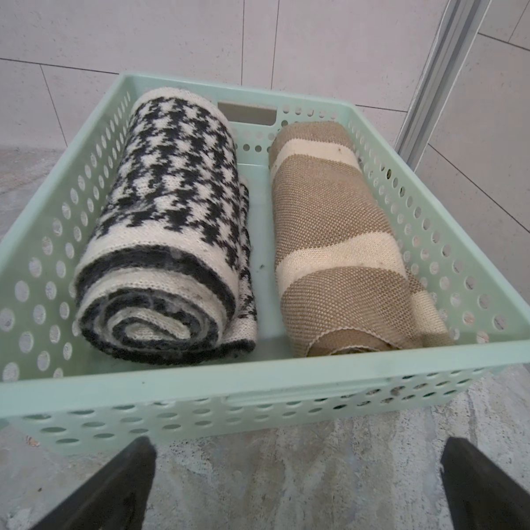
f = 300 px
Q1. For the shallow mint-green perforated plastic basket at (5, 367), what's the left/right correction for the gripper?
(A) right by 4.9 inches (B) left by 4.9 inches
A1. (B) left by 4.9 inches

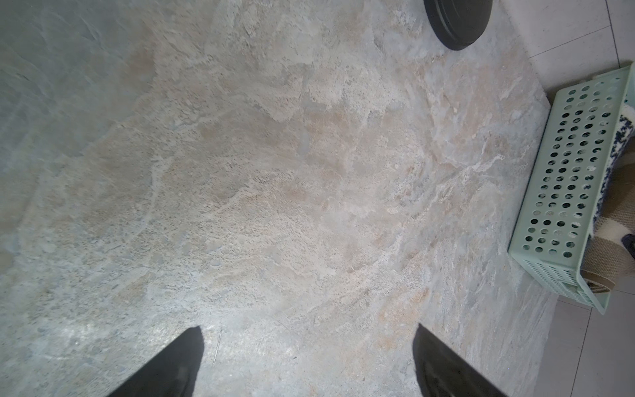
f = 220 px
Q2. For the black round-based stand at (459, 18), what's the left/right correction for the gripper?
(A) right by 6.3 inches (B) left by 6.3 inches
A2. (A) right by 6.3 inches

